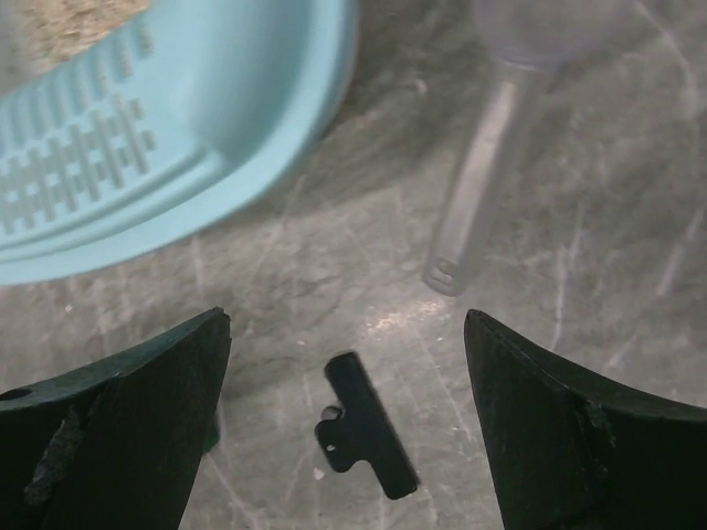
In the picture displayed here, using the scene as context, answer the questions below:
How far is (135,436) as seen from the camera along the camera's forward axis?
88 millimetres

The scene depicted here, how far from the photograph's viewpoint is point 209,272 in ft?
0.974

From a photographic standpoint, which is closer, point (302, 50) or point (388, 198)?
point (302, 50)

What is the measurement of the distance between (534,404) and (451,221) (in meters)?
0.121

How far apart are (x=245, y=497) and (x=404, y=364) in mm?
187

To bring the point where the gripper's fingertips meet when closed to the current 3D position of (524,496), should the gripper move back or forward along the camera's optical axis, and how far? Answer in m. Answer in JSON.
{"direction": "back", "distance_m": 0.056}

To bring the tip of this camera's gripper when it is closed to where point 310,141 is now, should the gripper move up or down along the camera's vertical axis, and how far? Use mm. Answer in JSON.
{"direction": "up", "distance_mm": 62}

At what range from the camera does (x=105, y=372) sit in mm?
88

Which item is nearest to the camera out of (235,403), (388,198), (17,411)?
(17,411)

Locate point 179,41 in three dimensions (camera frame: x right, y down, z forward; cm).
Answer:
(-5.5, -6.7, 12.9)

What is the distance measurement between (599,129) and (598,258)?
0.062m

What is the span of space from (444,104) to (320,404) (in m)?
0.203

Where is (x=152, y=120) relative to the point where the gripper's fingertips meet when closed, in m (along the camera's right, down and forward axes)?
(-0.069, -0.069, 0.004)

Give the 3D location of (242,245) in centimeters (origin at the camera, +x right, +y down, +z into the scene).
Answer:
(-7.8, -1.1, 28.2)

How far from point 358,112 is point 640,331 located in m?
0.185

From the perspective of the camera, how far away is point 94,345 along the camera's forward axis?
0.356 meters

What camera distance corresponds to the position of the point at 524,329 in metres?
0.235

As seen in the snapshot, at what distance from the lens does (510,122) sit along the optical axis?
0.648ft

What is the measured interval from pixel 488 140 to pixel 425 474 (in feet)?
0.687

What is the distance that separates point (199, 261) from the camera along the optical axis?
29.7cm

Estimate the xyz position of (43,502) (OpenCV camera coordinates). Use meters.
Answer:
(-0.049, 0.037, 0.066)

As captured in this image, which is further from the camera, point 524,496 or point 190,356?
point 190,356

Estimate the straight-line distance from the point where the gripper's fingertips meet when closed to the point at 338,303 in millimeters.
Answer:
120

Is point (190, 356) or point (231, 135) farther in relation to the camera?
point (231, 135)

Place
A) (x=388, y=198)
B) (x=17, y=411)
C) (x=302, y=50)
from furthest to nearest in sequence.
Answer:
(x=388, y=198), (x=302, y=50), (x=17, y=411)

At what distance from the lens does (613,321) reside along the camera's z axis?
219 millimetres

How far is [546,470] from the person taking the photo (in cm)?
8.2
